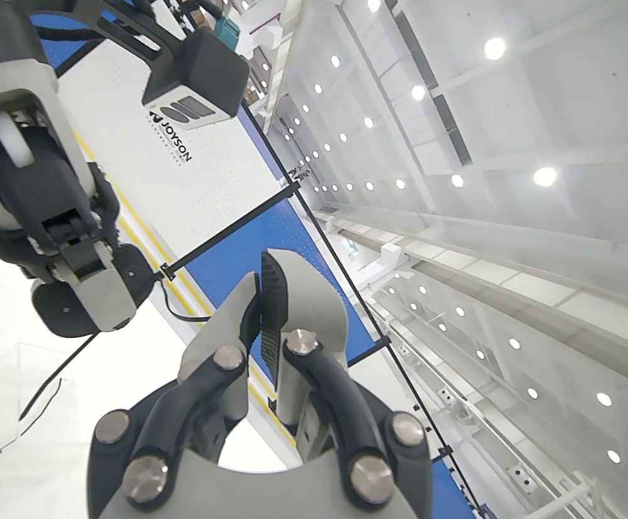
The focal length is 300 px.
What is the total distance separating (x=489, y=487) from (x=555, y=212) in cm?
362.6

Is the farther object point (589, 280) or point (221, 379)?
point (589, 280)

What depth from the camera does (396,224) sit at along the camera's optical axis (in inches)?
258.44

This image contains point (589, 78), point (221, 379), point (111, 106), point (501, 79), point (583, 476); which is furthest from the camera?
point (583, 476)

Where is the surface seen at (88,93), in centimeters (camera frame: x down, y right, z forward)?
(-93.2, -127.1, 154.2)

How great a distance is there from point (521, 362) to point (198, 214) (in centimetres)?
521.0

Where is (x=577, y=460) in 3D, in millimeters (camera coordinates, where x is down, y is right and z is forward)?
(2713, 3562, 4368)

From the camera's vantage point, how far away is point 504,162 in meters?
3.988

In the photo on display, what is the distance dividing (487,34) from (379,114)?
2210 mm

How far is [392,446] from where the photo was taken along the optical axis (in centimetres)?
6.7

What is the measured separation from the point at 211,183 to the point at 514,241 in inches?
167.66

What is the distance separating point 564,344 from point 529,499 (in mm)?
2039

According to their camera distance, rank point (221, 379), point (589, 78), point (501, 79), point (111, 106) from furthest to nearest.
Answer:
point (501, 79) > point (589, 78) > point (111, 106) > point (221, 379)

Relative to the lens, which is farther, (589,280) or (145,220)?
(589,280)

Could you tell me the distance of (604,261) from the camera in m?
3.478

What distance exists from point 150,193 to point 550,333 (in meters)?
4.767

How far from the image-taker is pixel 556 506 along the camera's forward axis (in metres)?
3.847

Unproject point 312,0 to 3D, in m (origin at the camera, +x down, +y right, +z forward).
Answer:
(-4.133, -0.008, 4.759)

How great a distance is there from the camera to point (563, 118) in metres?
3.118

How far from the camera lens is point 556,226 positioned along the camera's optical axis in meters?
3.866

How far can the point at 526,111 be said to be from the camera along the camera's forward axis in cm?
340.2

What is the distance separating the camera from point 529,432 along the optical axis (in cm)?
489.3

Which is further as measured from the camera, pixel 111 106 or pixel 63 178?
pixel 111 106
